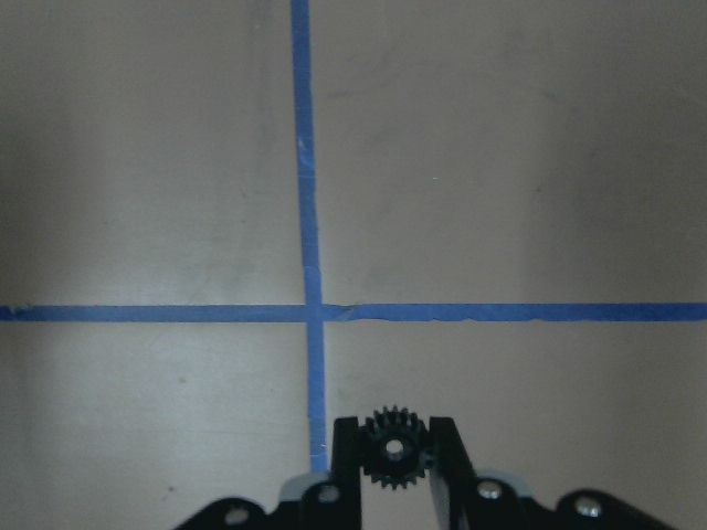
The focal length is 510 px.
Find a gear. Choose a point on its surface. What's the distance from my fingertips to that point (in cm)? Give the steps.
Where the fingertips would meet: at (394, 453), depth ≈ 16.0 cm
Gear: at (396, 438), depth ≈ 15.5 cm
Forward = object depth − fingertip depth = 15.5 − 16.0 = -0.5 cm
Right of the fingertips ≈ 0.0 cm
Down from the fingertips ≈ -0.6 cm
Distance = √(forward² + right² + down²) = √((-0.5)² + 0.0² + (-0.6)²) = 0.8 cm
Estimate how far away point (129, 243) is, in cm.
30.3
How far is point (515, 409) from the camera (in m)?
0.288
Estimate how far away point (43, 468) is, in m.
0.325
